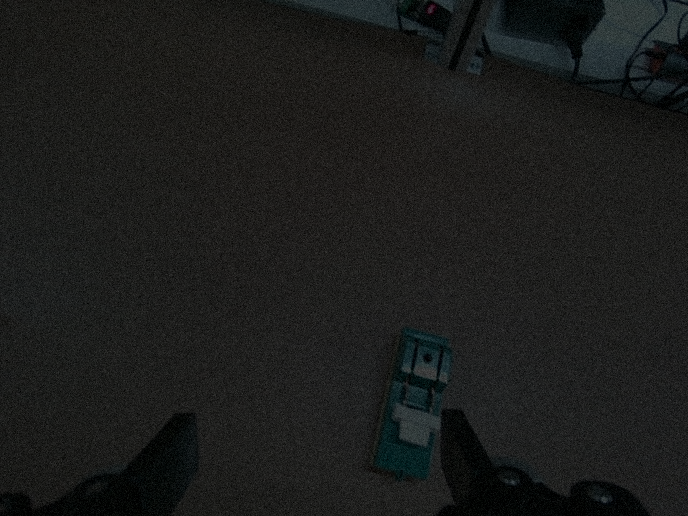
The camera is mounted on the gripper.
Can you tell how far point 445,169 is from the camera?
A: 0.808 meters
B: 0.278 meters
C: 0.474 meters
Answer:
C: 0.474 meters
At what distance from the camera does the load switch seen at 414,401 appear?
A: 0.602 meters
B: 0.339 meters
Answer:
B: 0.339 meters
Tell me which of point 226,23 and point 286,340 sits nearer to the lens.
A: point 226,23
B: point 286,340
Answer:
B: point 286,340
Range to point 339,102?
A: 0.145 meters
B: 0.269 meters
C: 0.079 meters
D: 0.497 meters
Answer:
D: 0.497 meters
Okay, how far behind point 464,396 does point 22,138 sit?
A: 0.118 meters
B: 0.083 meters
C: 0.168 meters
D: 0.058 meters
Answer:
D: 0.058 meters
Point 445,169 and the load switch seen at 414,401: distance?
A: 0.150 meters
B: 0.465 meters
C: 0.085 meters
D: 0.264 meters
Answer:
D: 0.264 meters
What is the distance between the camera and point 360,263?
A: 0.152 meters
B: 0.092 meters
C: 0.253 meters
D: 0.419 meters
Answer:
D: 0.419 meters
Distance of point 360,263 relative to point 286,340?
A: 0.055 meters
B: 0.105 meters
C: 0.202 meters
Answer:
B: 0.105 meters
